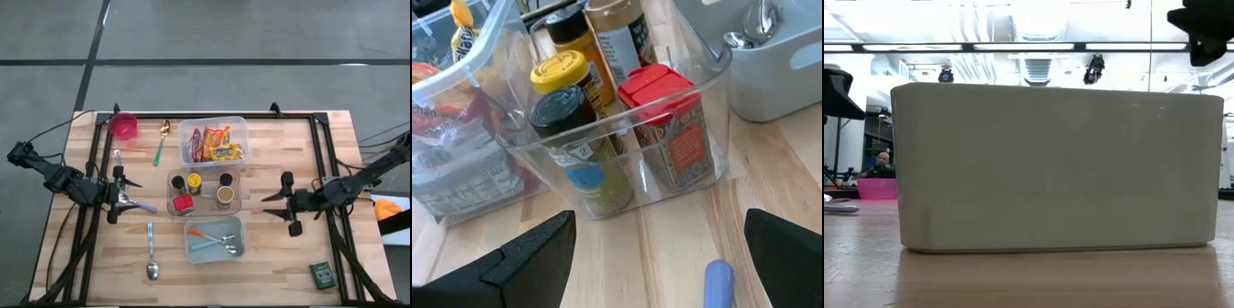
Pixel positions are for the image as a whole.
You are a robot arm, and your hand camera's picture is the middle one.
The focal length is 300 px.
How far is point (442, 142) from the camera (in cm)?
24.6
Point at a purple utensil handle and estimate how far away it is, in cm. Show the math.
Location: (719, 287)
Edges: (703, 295), (732, 297)
Size in pixels = √((732 − 703)² + (297 − 295)²) = 29 px
Physical size ≈ 1.8 cm
Depth = focal length × physical size / size in pixels = 300 × 1.8 / 29 = 18.6 cm
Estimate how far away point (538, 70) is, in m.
0.247
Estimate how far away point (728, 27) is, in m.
0.383
